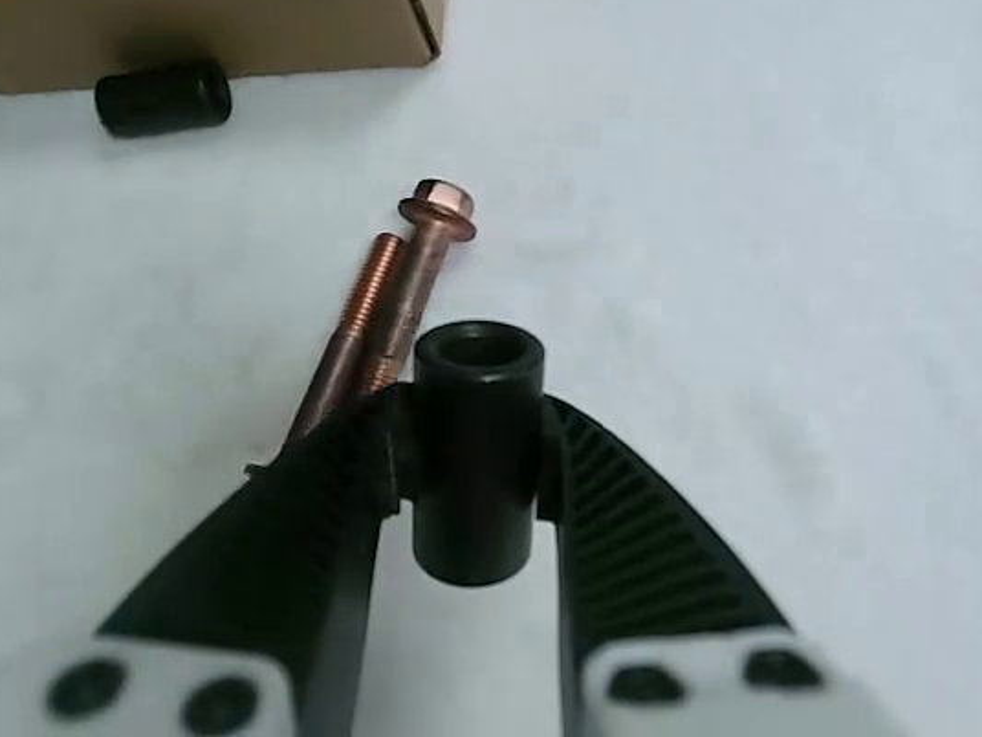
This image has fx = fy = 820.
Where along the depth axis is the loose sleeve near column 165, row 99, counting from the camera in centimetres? 23.8 centimetres
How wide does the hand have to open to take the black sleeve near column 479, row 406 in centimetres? 1.9 centimetres
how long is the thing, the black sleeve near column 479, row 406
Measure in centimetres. 4.3 centimetres
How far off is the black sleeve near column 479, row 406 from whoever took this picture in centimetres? 12.3 centimetres
